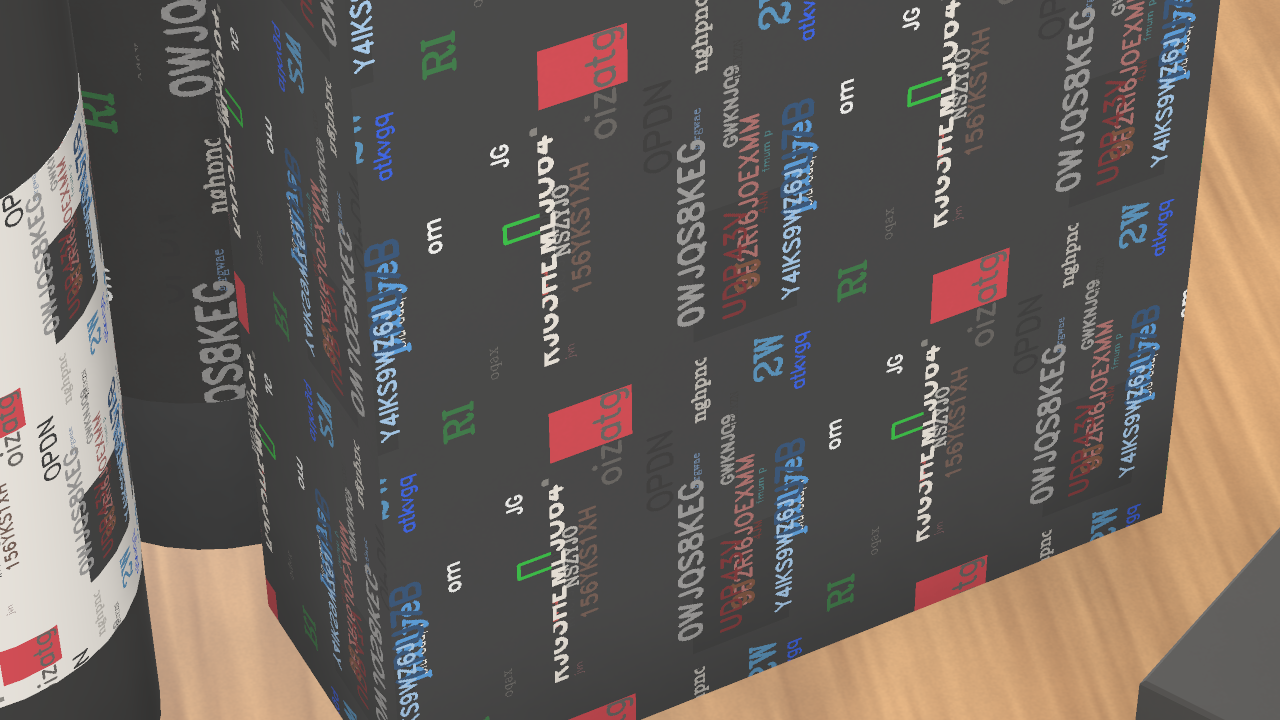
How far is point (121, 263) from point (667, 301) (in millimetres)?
118

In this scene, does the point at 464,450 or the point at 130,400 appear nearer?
the point at 464,450

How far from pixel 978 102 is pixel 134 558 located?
0.176m

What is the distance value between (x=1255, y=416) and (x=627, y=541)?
6.53 inches

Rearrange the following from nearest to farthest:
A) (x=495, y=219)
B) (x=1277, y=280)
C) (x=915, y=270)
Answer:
(x=495, y=219) < (x=915, y=270) < (x=1277, y=280)

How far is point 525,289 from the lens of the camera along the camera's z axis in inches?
25.47

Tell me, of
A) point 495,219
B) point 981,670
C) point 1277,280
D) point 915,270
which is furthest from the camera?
point 1277,280

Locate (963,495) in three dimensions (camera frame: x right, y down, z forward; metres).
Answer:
(0.063, 0.026, 0.739)

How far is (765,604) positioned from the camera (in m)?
0.729

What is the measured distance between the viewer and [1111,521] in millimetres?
768

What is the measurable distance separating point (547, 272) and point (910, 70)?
74mm

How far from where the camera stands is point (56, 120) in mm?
623

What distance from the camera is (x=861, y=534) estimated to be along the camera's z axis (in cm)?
73.1

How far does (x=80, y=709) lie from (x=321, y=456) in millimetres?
66

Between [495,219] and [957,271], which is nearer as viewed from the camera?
[495,219]

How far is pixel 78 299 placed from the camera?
2.123 ft

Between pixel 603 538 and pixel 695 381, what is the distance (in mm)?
36

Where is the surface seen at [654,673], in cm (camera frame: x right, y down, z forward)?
(0.3, 6.0, 72.6)

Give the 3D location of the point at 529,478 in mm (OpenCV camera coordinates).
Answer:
(-20, 21, 676)

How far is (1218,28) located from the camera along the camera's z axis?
35.44 inches

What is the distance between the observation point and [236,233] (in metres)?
0.689

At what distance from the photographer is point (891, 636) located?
74.9 centimetres
